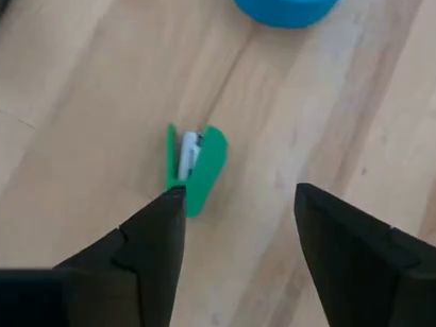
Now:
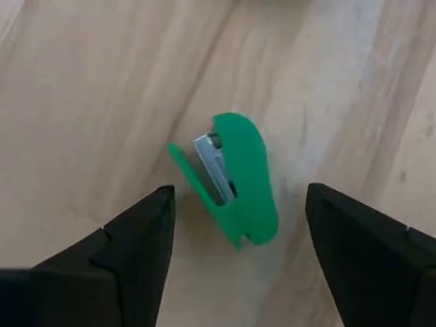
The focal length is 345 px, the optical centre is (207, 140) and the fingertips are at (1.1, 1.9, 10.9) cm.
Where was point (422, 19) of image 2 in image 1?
[382, 60]
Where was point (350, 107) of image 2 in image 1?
[327, 122]
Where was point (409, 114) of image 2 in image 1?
[370, 128]
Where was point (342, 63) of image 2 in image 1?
[323, 90]
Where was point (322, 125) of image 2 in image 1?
[307, 133]
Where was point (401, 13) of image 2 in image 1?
[367, 54]
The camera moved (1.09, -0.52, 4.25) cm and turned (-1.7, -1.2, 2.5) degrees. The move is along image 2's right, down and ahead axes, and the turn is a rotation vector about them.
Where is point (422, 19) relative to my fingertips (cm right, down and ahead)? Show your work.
Match in image 1: (382, 60)
Lens distortion: small
Corrected for the turn = (382, 60) rotated by (1.7, 1.2, -2.5) degrees = (389, 40)
Shift in x = 389 - 422 = -33 px
Pixels from centre = 389 - 207 = 182 px
Depth = (focal length * move right - pixels from centre * move ahead) / shift = (345 * 1.09 - 182 * 4.25) / (-33) = (376.05 - 773.5) / (-33) = -397.45 / (-33) = 12.0 cm
Right of the camera = (x - centre x) * depth / focal length = (422 - 207) * 12.0 / 345 = 7.5 cm
Down from the camera = (y - centre y) * depth / focal length = (19 - 140) * 12.0 / 345 = -4.2 cm
Offset = (right, down, depth) - fingertips = (7.5, -4.2, 12.0) - (1.1, 1.9, 10.9) = (6.4, -6.1, 1.1) cm
Between the fingers? no
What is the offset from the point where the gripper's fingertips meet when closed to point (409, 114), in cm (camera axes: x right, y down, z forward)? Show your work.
Match in image 1: (370, 128)
Lens distortion: small
Corrected for the turn = (370, 128) rotated by (1.7, 1.2, -2.5) degrees = (378, 110)
Shift in x = 378 - 409 = -31 px
Pixels from centre = 378 - 207 = 171 px
Depth = (focal length * move right - pixels from centre * move ahead) / shift = (345 * 1.09 - 171 * 4.25) / (-31) = (376.05 - 726.75) / (-31) = -350.7 / (-31) = 11.3 cm
Right of the camera = (x - centre x) * depth / focal length = (409 - 207) * 11.3 / 345 = 6.6 cm
Down from the camera = (y - centre y) * depth / focal length = (114 - 140) * 11.3 / 345 = -0.9 cm
Offset = (right, down, depth) - fingertips = (6.6, -0.9, 11.3) - (1.1, 1.9, 10.9) = (5.5, -2.8, 0.4) cm
Between the fingers? no
